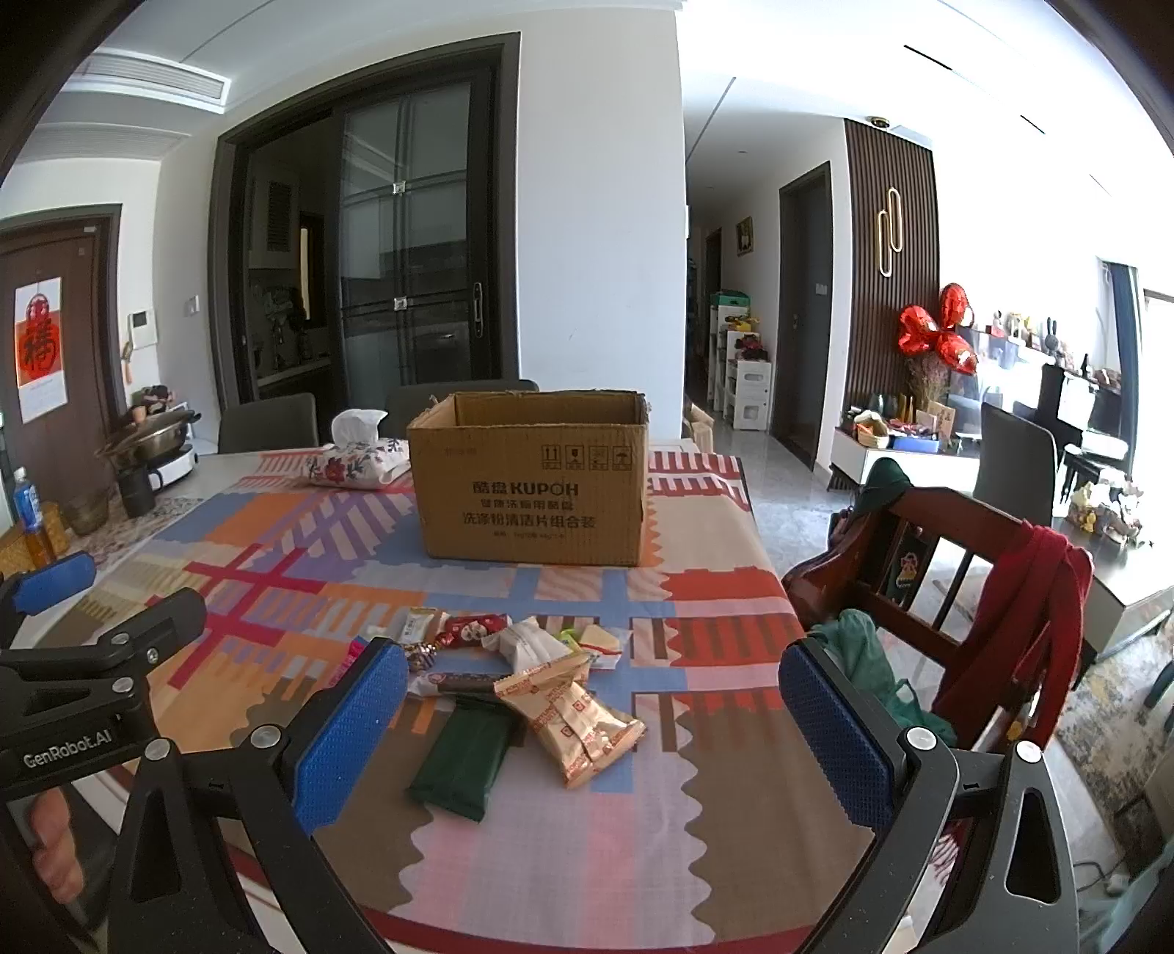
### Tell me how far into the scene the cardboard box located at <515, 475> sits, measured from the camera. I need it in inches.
16.5in

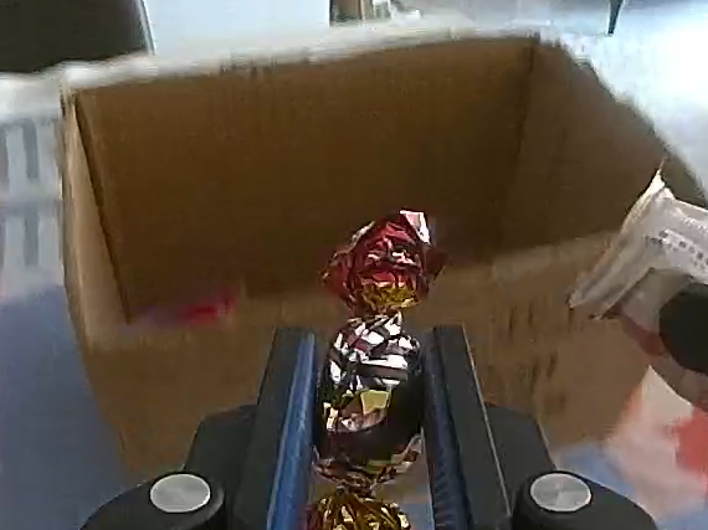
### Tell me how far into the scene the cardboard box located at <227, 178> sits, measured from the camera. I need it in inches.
14.3in

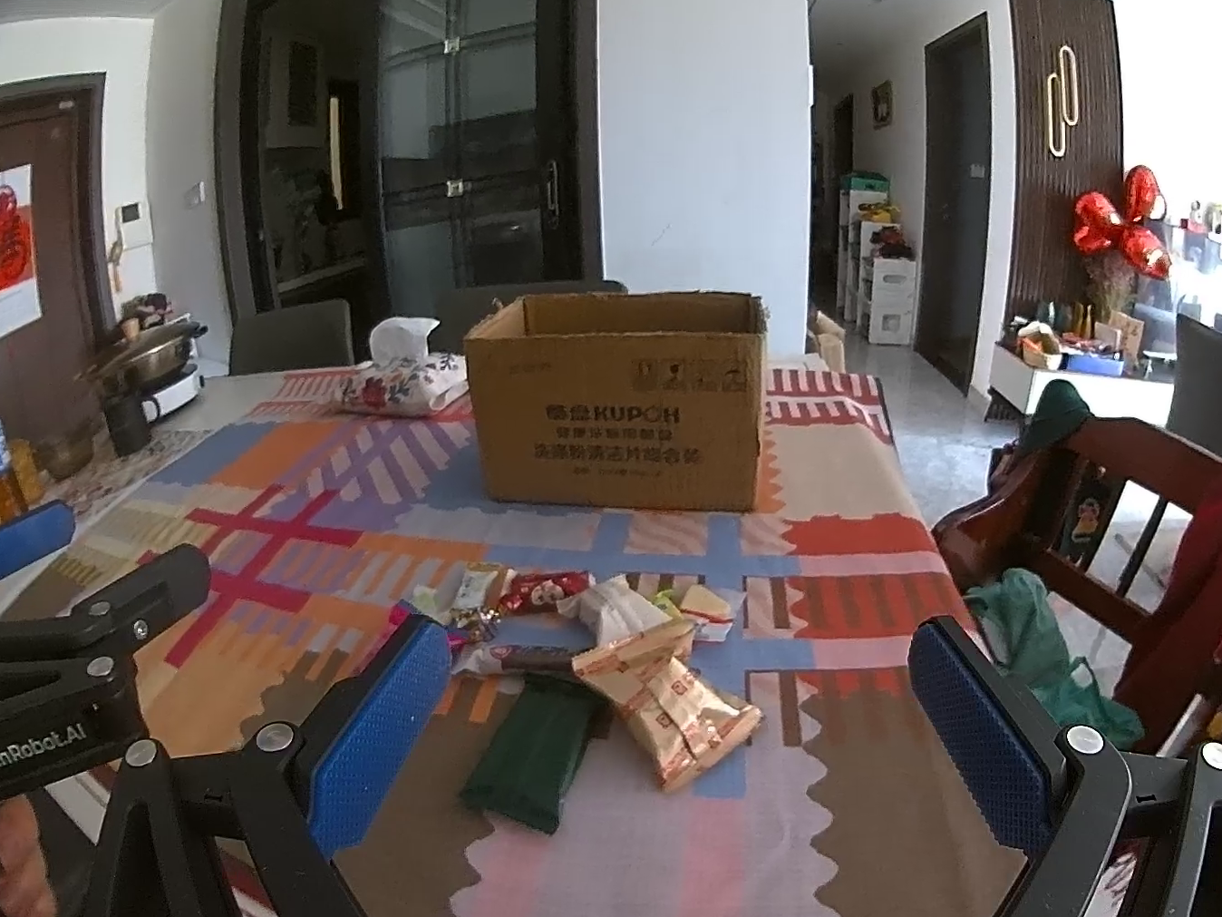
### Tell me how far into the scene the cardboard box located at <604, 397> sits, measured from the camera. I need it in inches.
16.3in

